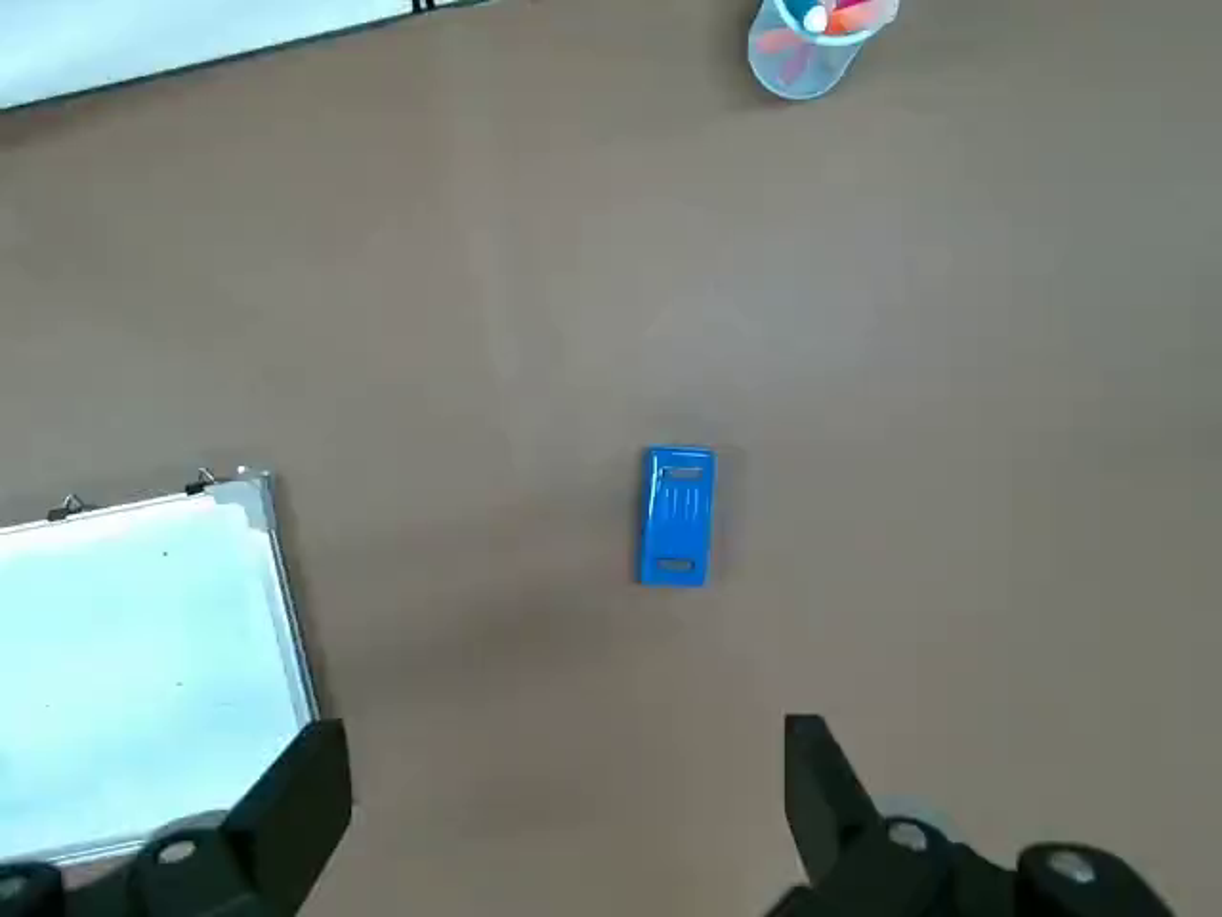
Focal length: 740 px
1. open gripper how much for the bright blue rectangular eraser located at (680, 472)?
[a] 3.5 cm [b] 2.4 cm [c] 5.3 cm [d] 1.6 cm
c
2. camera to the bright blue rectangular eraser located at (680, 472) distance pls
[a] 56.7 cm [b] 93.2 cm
a
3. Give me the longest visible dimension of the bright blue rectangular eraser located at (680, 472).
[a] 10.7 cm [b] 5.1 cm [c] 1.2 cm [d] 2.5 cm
a
